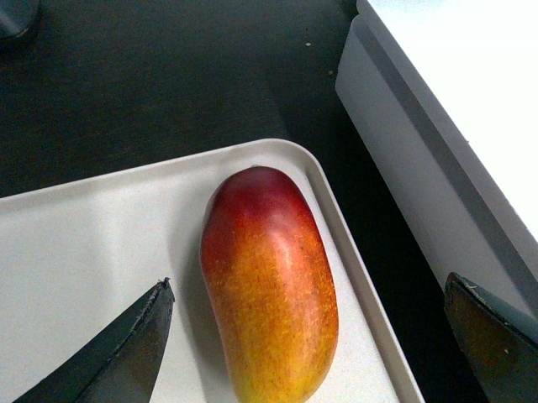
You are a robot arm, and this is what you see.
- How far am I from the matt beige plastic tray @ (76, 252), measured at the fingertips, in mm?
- 163 millimetres
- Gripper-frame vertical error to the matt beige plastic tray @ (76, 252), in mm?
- 55 millimetres down
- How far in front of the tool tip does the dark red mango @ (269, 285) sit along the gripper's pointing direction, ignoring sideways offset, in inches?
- 1 inch
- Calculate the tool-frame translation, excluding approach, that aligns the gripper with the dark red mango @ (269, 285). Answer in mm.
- 12 millimetres left, 28 millimetres down
